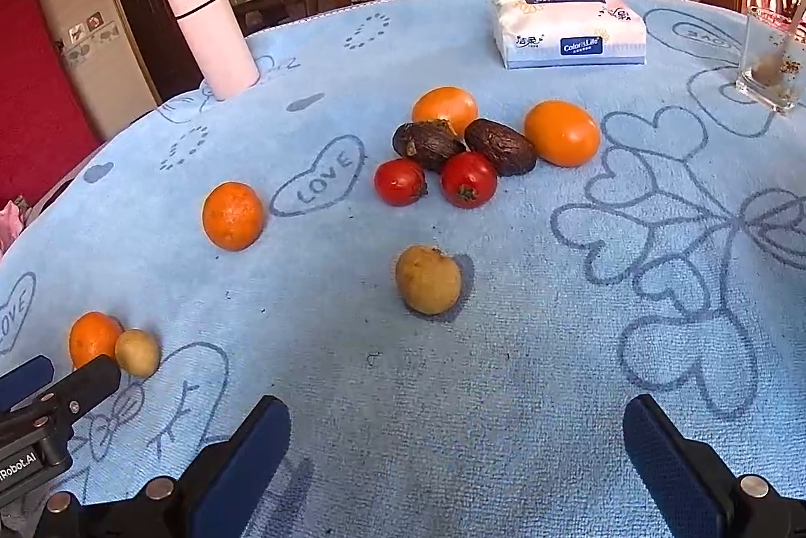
A crop window starts centred on the image; to bring it closer to the pink bottle at pixel x=203, y=13, should it slide right or left?
Left
Claim one says the small yellow-brown fruit at pixel x=429, y=278 is the smaller object; claim two says the tissue pack is the smaller object. Which is right, claim two or claim one?
Claim one
Should a planner that only sees the left half of the picture be able to grasp the pink bottle at pixel x=203, y=13?
Yes
Claim one: the tissue pack sits left of the small yellow-brown fruit at pixel x=429, y=278. Claim two: the tissue pack sits right of the small yellow-brown fruit at pixel x=429, y=278. Which claim is true, the first claim or the second claim?
The second claim
Is the arm more likely to bump nearby things while moving the small yellow-brown fruit at pixel x=429, y=278 than while moving the tissue pack?
No
Seen from the camera, is the motion right or left when the hand shifts sideways from where the tissue pack is to where the small yellow-brown fruit at pixel x=429, y=278 is?
Left
